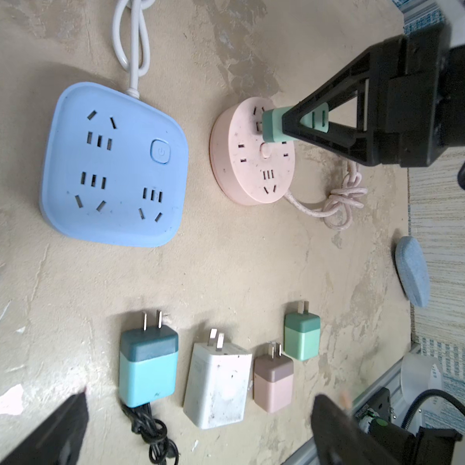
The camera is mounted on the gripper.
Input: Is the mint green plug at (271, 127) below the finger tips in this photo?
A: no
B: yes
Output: A
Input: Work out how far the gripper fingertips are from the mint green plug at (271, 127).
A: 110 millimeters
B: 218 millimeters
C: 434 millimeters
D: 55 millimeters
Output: B
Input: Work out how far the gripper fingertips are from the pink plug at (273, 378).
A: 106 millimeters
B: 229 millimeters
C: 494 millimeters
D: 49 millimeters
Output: B
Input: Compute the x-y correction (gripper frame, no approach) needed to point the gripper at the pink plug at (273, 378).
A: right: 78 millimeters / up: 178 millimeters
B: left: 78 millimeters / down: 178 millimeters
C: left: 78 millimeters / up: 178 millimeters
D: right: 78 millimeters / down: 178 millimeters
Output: D
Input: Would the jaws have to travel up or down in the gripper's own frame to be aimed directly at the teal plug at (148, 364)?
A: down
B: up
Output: A
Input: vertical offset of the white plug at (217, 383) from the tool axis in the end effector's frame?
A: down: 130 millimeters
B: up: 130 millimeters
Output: A
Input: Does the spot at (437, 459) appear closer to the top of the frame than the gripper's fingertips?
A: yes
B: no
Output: B
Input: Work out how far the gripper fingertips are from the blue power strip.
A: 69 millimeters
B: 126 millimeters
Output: B
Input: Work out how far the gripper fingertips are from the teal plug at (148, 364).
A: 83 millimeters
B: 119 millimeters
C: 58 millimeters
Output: B
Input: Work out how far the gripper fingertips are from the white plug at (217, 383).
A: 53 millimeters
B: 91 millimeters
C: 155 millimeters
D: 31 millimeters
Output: C
